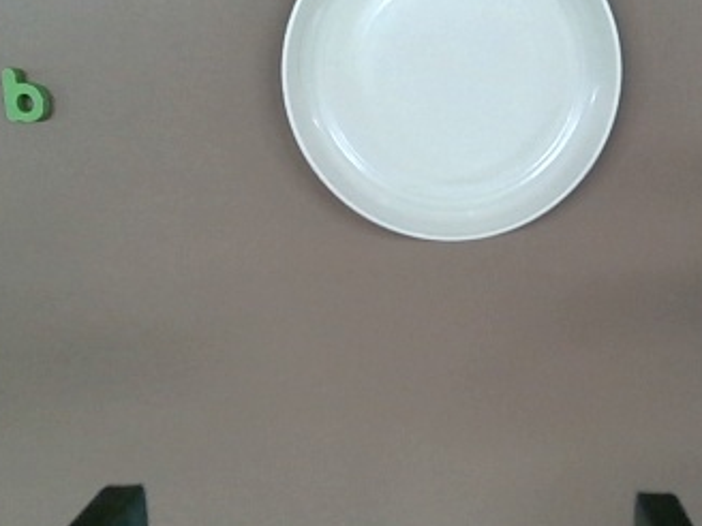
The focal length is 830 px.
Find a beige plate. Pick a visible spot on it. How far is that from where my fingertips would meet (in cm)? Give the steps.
Where the fingertips would meet: at (398, 510), depth ≈ 16.4 cm
Beige plate: at (450, 69), depth ≈ 50.4 cm
Forward = object depth − fingertip depth = 50.4 − 16.4 = 34.0 cm
Right of the fingertips ≈ 1.0 cm
Down from the fingertips ≈ -14.4 cm
Distance = √(forward² + right² + down²) = √(34.0² + 1.0² + (-14.4)²) = 36.9 cm
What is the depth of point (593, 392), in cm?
56.3
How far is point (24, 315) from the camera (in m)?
0.550
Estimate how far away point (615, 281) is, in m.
0.543
